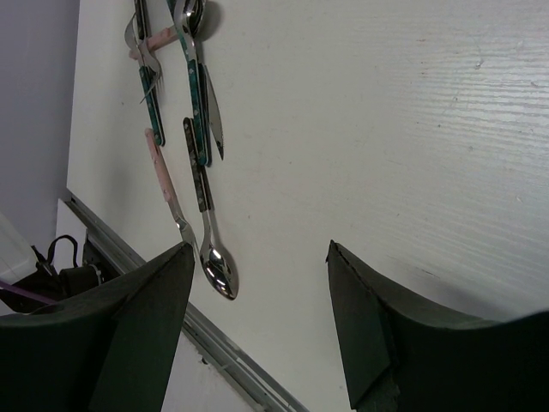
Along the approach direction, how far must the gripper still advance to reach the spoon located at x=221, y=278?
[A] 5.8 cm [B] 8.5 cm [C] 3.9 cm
B
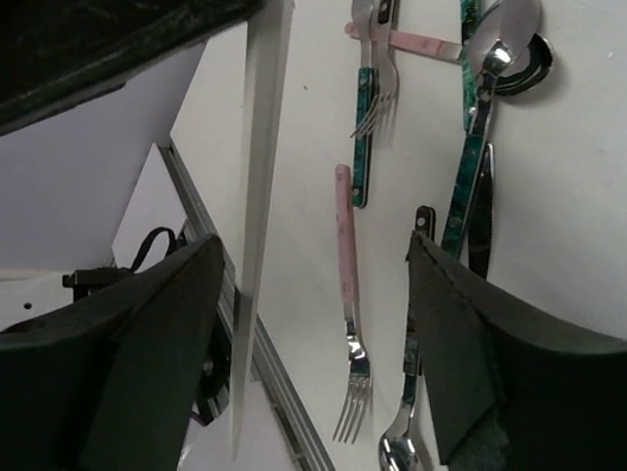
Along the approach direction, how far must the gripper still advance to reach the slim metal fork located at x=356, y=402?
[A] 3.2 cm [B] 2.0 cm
B
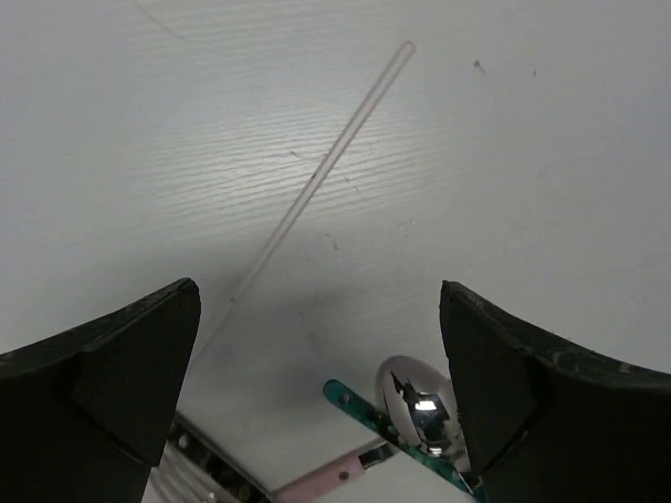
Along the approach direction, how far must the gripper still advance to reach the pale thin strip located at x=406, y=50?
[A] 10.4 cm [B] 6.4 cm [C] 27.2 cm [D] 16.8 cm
D
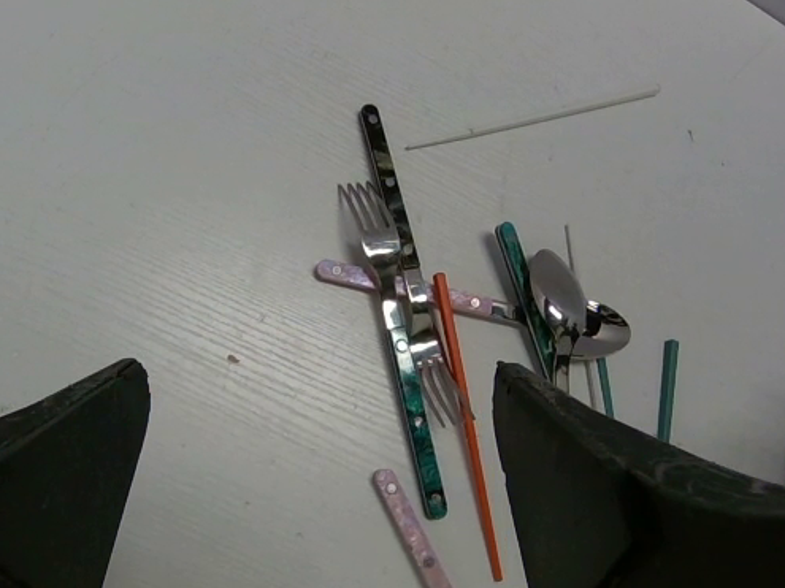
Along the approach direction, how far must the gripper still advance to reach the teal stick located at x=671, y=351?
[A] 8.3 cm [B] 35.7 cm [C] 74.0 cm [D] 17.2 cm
D
